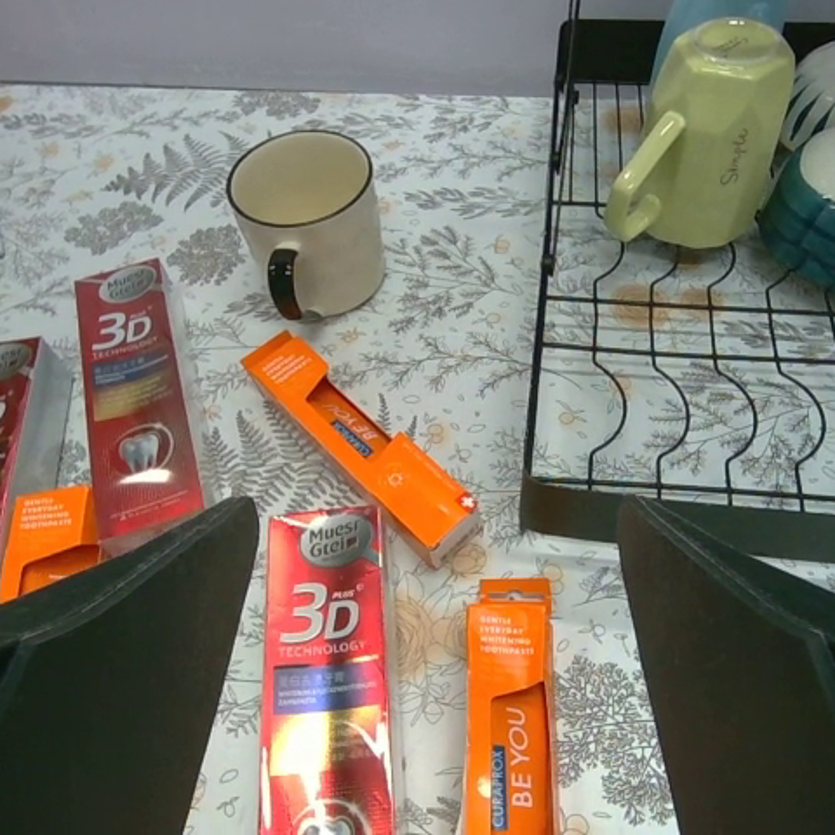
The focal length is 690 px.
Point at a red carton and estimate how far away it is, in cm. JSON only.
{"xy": [329, 757], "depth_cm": 27.9}
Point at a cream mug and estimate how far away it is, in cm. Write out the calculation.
Position in the image: (303, 199)
Edge pixels: (282, 134), (349, 309)
Size in the image = sqrt((349 - 282)^2 + (309 - 134)^2) = 187 px
Real size ≈ 11.7 cm
Depth = focal length * real size / size in the image = 690 * 11.7 / 187 = 43.2 cm
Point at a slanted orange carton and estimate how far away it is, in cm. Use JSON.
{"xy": [51, 540], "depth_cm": 34.5}
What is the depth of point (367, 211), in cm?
41.1
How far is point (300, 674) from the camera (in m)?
0.298
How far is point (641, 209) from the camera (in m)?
0.423
